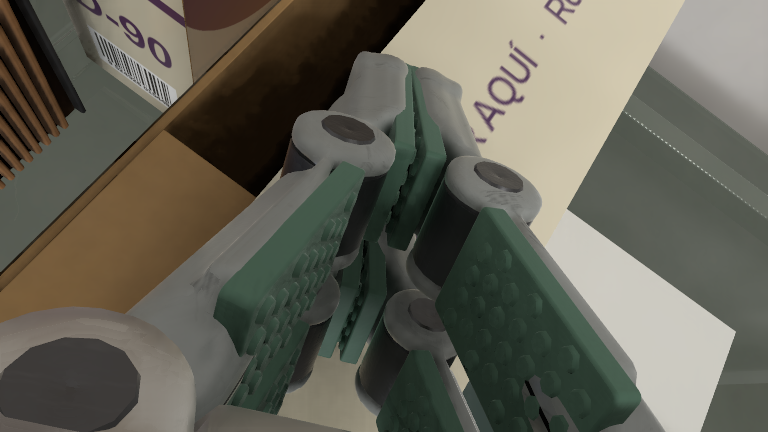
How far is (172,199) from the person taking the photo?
0.152 metres

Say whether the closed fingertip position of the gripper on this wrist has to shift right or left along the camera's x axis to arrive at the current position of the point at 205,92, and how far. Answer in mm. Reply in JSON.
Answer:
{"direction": "left", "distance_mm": 51}

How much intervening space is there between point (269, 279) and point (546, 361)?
0.112 feet

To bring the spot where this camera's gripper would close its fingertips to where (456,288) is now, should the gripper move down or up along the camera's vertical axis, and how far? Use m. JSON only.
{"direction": "down", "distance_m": 0.017}

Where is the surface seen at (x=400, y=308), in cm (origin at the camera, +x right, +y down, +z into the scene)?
(0.3, 1.7, 10.3)

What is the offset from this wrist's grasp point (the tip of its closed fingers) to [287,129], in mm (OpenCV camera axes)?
(-48, -38, 165)

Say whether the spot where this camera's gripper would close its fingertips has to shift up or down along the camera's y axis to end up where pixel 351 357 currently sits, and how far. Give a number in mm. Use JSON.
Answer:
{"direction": "down", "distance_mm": 35}

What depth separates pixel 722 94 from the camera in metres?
0.647

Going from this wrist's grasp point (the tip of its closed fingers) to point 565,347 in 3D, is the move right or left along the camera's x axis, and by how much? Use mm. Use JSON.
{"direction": "right", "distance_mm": 22}

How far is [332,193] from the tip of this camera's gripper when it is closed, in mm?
59

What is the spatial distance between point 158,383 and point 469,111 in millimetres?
151

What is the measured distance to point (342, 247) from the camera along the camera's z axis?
89 mm

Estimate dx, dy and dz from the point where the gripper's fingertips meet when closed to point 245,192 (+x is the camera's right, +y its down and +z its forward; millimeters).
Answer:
(-36, 0, 29)

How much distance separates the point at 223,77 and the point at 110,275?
0.068 metres

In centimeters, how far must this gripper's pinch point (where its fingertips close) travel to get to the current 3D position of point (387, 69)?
2.7

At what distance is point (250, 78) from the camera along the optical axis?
0.196 meters

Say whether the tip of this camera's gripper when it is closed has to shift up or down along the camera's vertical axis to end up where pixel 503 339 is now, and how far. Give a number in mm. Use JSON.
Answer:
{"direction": "down", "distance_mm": 22}

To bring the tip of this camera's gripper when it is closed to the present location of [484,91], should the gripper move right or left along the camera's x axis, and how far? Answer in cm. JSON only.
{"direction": "right", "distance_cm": 3.4}

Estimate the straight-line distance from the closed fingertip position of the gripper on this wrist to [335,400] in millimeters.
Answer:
55

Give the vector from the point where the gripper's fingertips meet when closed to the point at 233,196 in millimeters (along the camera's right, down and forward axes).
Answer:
(-39, 1, 28)
